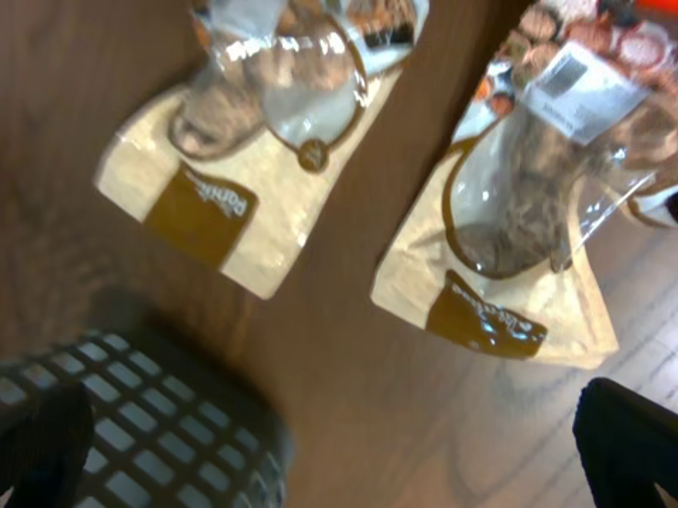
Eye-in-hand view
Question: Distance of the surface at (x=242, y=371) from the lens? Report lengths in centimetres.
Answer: It's about 40.4 centimetres away.

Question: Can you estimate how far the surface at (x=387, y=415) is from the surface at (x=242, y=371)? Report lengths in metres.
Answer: Roughly 0.133 metres.

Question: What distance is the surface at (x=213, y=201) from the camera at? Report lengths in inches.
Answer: Close to 13.8 inches.

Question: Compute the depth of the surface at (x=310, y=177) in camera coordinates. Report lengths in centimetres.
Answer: Roughly 32.4 centimetres from the viewpoint.

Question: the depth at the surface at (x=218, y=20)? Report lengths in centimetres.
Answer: Around 27.0 centimetres.

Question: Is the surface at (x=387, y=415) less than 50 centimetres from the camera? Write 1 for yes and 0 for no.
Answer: 1

